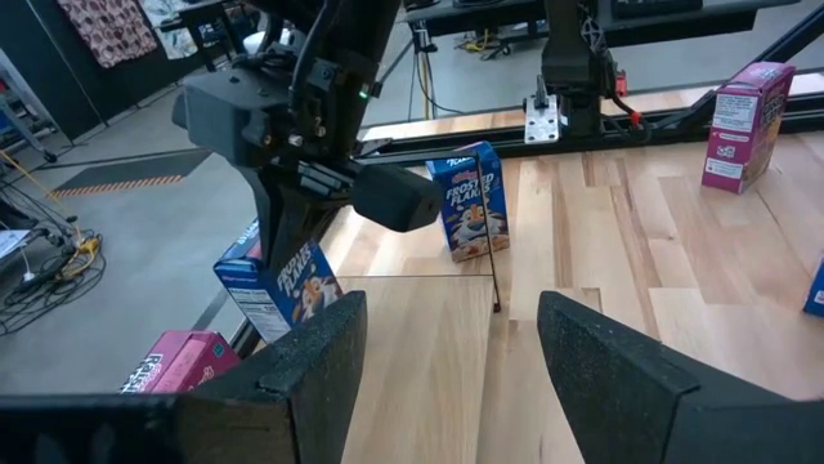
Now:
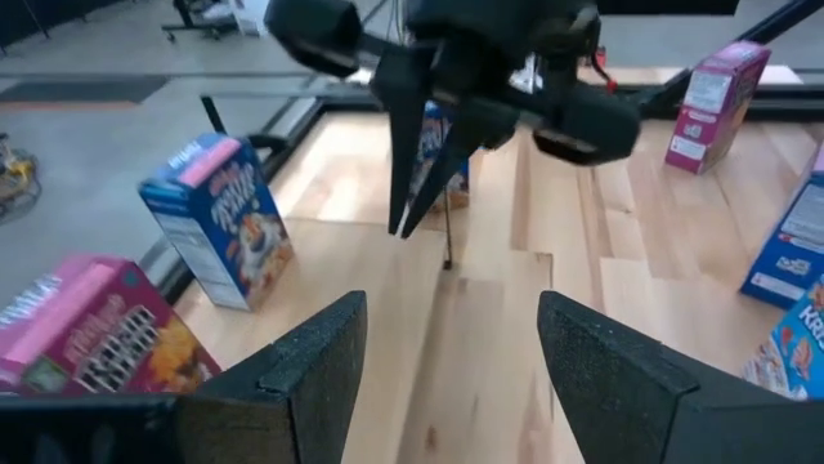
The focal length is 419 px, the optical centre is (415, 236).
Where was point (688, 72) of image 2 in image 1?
[712, 95]
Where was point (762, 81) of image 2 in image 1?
[792, 94]
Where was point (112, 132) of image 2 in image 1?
[165, 205]
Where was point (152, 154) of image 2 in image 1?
[201, 221]
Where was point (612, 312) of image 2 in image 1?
[666, 340]
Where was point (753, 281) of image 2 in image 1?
[816, 299]
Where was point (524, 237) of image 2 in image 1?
[569, 274]
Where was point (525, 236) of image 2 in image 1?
[570, 272]
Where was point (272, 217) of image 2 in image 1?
[328, 278]
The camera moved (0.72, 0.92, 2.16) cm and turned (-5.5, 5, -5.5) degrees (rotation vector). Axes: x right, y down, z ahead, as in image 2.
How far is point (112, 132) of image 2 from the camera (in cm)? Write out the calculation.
In image 1: (165, 205)
Lens distortion: small
With the camera's turn undone = (165, 205) rotated by (5.5, -5, 5.5) degrees = (115, 133)
Shift in x = 115 - 112 = 3 px, too small to triangulate
Estimated depth ≈ 272.5 cm
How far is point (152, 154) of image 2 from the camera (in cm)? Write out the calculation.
In image 1: (201, 221)
Lens distortion: small
With the camera's turn undone = (201, 221) rotated by (5.5, -5, 5.5) degrees = (155, 155)
Shift in x = 155 - 152 = 3 px, too small to triangulate
Estimated depth ≈ 246.7 cm
